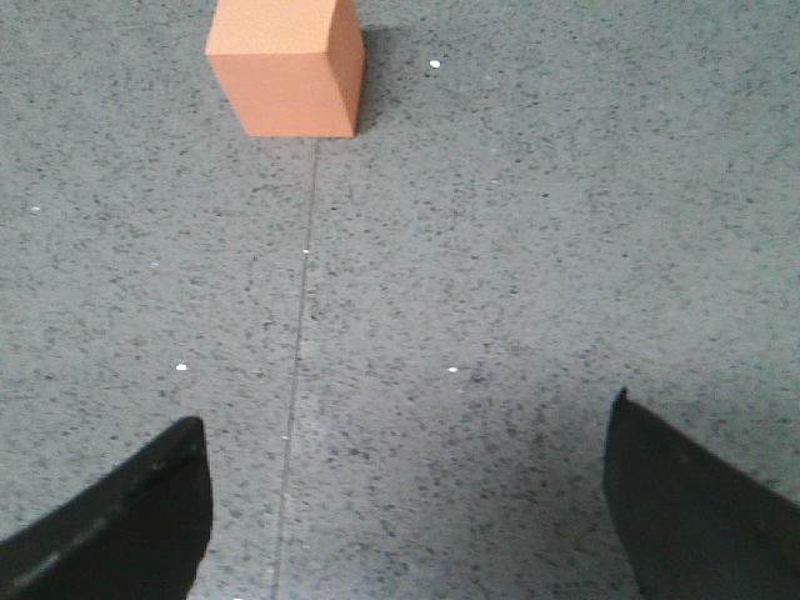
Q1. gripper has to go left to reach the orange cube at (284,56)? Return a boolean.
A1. true

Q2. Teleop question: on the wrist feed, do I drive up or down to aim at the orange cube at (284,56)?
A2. up

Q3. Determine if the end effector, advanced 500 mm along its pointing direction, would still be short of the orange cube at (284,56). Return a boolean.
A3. false

